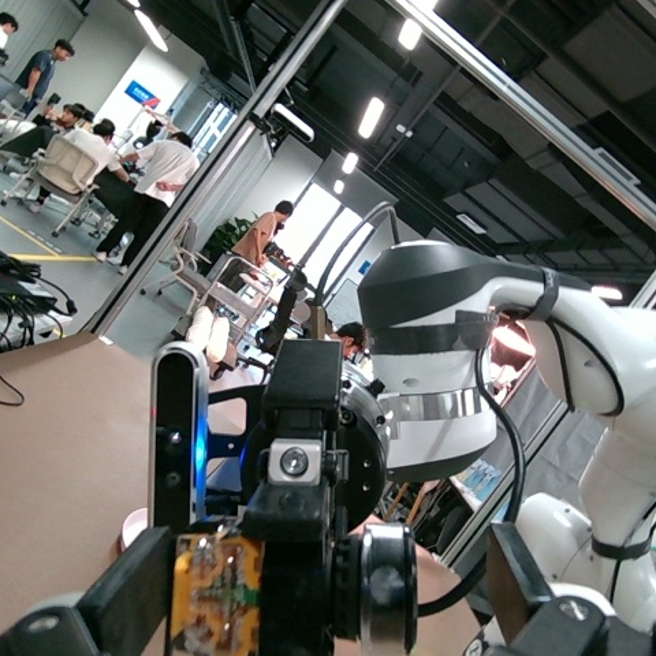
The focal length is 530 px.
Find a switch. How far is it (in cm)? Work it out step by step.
Position in the image: (220, 597)
Edges: (172, 590), (258, 593)
Size in pixels = sqrt((258 - 172)^2 + (593 - 590)^2) = 86 px
Actual size ≈ 2.3 cm
Distance from the camera = focal length * actual size / size in pixels = 530 * 2.3 / 86 = 14.2 cm
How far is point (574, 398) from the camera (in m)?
0.59
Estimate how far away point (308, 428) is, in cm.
17.6
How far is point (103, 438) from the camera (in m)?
0.97
